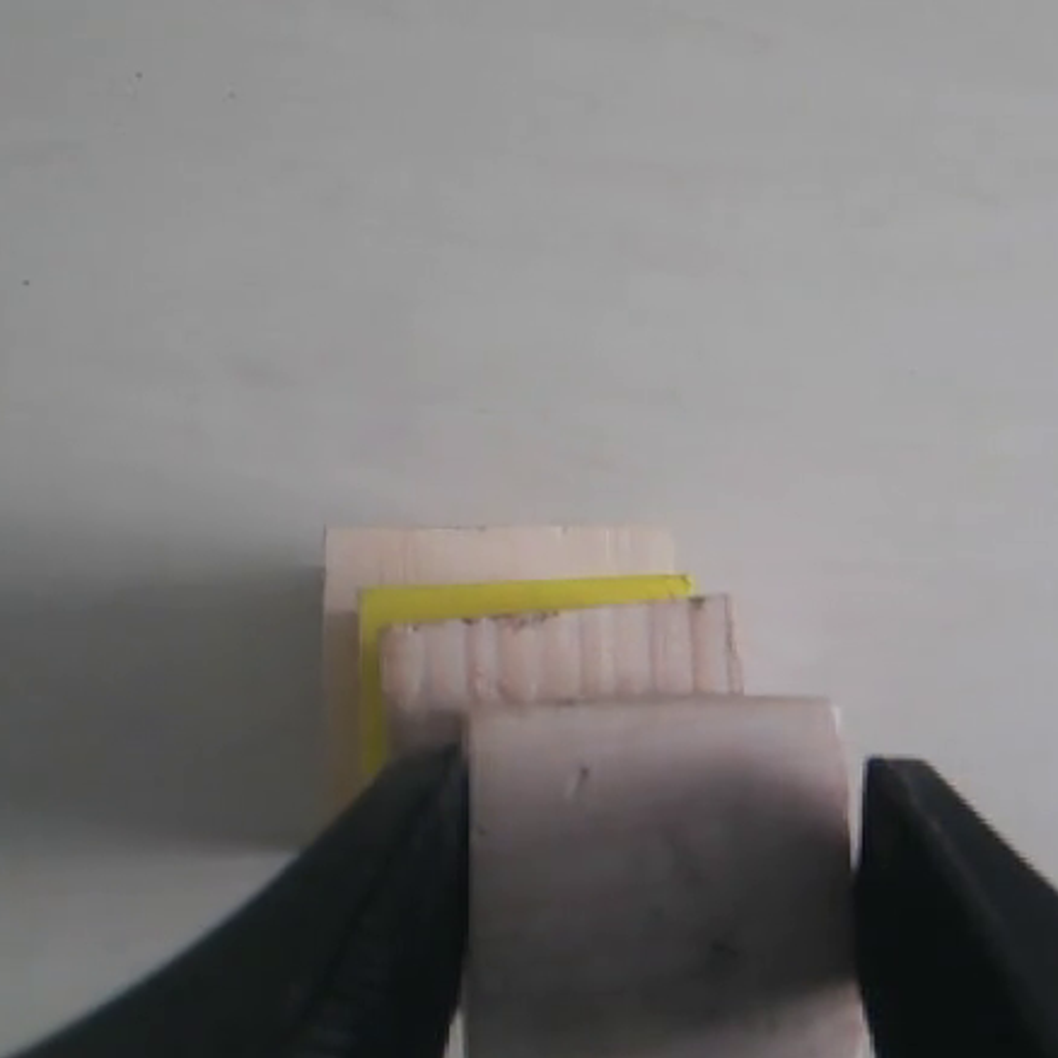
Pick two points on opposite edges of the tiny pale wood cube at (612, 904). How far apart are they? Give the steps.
Physical span ≈ 3.4 cm
Endpoints: (472, 913), (848, 890)
Apparent span = √((848 - 472)² + (913 - 890)²) = 377 px
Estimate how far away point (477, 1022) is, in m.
0.071
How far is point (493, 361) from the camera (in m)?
0.361
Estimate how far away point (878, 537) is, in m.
0.379
